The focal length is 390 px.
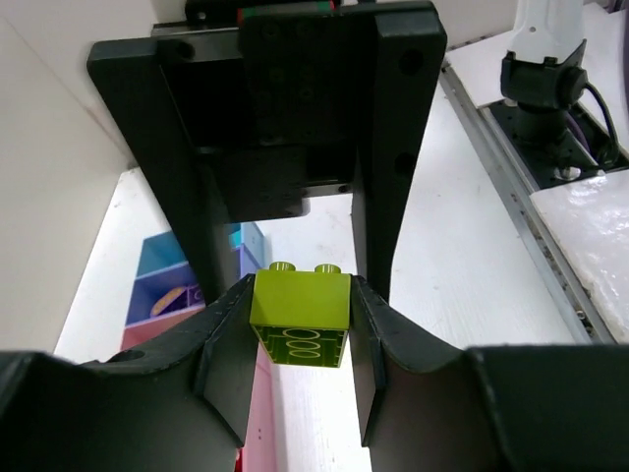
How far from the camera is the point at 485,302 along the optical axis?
43.8 centimetres

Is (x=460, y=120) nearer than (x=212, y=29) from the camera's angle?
No

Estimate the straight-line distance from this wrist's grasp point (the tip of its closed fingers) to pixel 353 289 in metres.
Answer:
0.028

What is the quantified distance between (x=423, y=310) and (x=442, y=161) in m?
0.252

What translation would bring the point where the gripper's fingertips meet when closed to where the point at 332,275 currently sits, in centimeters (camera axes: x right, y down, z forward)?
(1.1, -0.5, -2.0)

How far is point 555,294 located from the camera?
1.384ft

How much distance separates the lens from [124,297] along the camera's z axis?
2.014 ft

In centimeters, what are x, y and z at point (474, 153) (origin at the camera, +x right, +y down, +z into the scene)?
(23.7, -13.2, 57.8)

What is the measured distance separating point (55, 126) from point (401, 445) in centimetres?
83.8

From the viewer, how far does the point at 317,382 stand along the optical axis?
0.439 meters

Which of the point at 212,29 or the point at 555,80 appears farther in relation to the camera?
the point at 555,80

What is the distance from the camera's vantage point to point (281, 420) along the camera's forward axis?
0.425m

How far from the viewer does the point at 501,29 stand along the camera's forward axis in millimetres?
724

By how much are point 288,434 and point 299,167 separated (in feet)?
1.149

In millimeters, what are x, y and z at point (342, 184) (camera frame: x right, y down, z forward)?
(11, -25, 167)

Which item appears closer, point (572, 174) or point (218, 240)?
point (218, 240)

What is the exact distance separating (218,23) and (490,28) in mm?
773

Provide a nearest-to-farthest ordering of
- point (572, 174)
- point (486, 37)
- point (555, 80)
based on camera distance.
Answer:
point (555, 80), point (572, 174), point (486, 37)

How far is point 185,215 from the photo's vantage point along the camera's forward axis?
5.28 inches

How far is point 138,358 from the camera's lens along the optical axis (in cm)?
7.2

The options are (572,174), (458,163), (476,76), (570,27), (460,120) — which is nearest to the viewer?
(570,27)

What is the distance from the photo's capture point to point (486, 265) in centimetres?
46.4

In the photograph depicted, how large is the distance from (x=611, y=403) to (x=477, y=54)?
2.676 feet

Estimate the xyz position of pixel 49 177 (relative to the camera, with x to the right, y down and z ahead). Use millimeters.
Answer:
(-462, -110, 656)

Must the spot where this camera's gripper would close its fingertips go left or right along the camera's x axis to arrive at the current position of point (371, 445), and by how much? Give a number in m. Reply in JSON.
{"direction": "right", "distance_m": 0.018}

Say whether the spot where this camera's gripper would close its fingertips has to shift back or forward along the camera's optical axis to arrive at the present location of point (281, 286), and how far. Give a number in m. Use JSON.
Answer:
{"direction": "back", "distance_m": 0.022}

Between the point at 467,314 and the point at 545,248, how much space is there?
12.9 cm
